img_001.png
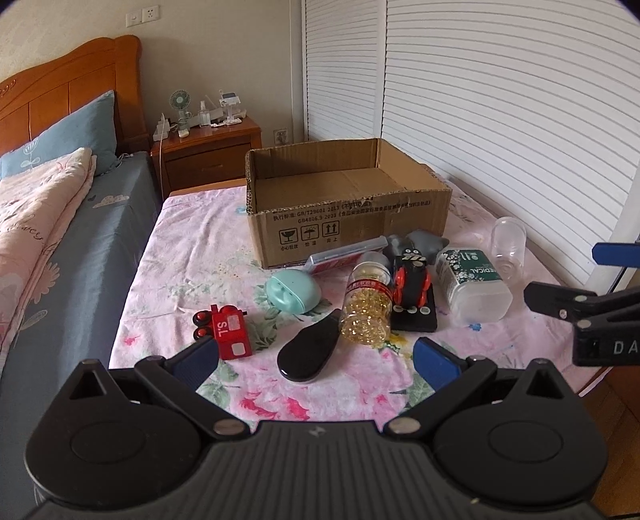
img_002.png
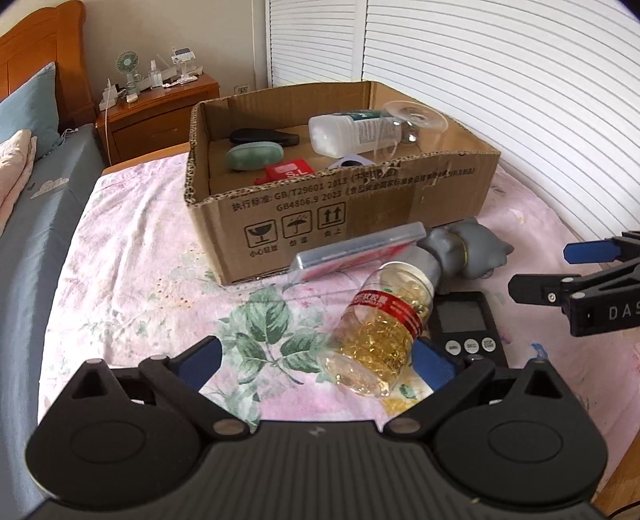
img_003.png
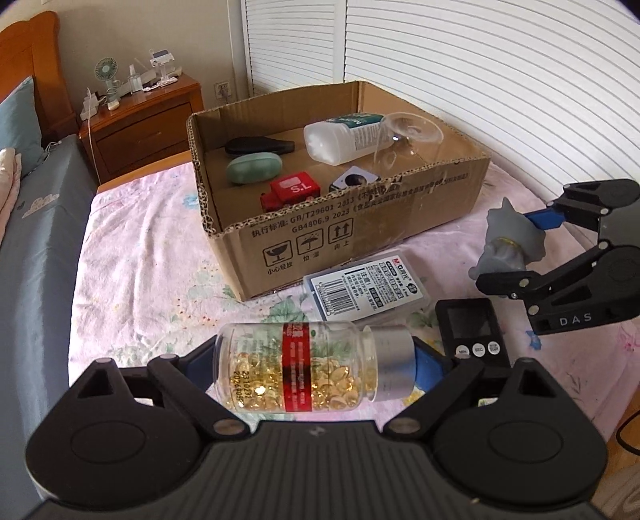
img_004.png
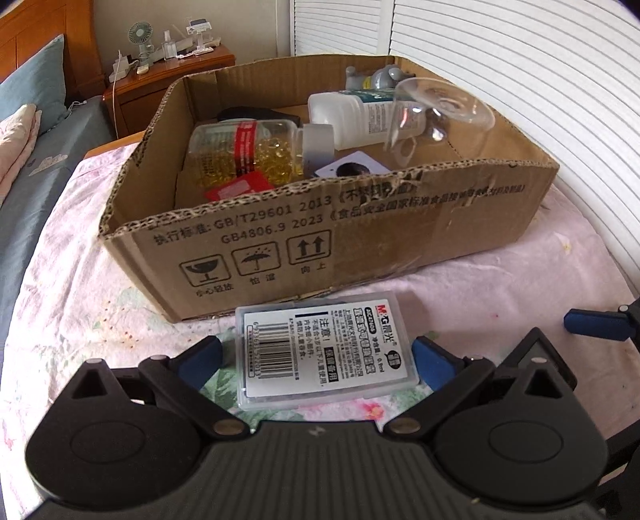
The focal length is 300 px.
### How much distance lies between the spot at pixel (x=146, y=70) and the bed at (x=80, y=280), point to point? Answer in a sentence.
The vector from the spot at pixel (x=146, y=70) to the bed at (x=80, y=280) has a length of 38.8in.

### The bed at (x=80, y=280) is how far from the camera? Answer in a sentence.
In camera coordinates, the bed at (x=80, y=280) has a depth of 6.9in.

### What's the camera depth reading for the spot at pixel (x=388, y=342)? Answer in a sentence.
The depth at the spot at pixel (x=388, y=342) is 5.7in.

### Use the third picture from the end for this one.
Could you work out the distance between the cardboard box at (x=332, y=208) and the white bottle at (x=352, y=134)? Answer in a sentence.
Measured point to point, the cardboard box at (x=332, y=208) and the white bottle at (x=352, y=134) are 4.8in apart.

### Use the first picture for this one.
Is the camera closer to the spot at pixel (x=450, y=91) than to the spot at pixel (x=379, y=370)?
No

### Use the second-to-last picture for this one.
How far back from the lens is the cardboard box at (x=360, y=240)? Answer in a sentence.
The cardboard box at (x=360, y=240) sits 9.2in from the camera.

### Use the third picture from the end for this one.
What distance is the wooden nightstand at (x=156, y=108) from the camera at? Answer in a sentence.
The wooden nightstand at (x=156, y=108) lies at roughly 32.4in from the camera.

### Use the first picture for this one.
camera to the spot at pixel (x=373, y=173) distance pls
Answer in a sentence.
Along the camera's viewing axis, the spot at pixel (x=373, y=173) is 21.0in out.

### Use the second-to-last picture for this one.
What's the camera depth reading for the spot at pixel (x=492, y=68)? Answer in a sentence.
The picture puts the spot at pixel (x=492, y=68) at a depth of 14.7in.

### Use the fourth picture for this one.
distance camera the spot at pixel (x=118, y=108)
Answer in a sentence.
The spot at pixel (x=118, y=108) lies at roughly 28.7in from the camera.

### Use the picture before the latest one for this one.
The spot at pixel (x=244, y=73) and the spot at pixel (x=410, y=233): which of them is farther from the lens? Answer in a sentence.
Of the two, the spot at pixel (x=244, y=73) and the spot at pixel (x=410, y=233), the farther is the spot at pixel (x=244, y=73).

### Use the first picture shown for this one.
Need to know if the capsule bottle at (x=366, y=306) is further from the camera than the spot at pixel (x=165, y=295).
No

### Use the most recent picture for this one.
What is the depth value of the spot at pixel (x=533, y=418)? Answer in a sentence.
The distance between the lens and the spot at pixel (x=533, y=418) is 2.0in.

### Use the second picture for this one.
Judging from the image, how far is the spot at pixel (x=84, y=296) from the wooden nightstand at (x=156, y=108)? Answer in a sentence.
Going straight from the spot at pixel (x=84, y=296) to the wooden nightstand at (x=156, y=108) covers 36.3in.

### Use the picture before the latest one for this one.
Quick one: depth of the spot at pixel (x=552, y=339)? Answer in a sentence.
From the lens, the spot at pixel (x=552, y=339) is about 7.8in away.

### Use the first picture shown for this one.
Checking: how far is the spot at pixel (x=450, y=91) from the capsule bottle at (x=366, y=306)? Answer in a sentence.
From the spot at pixel (x=450, y=91) to the capsule bottle at (x=366, y=306) it is 24.2in.

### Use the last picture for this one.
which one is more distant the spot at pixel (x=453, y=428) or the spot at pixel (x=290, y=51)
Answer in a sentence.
Measured from the camera, the farther of the spot at pixel (x=453, y=428) and the spot at pixel (x=290, y=51) is the spot at pixel (x=290, y=51).

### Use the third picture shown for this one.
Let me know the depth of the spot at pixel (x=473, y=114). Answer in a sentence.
Measured from the camera, the spot at pixel (x=473, y=114) is 18.3in away.

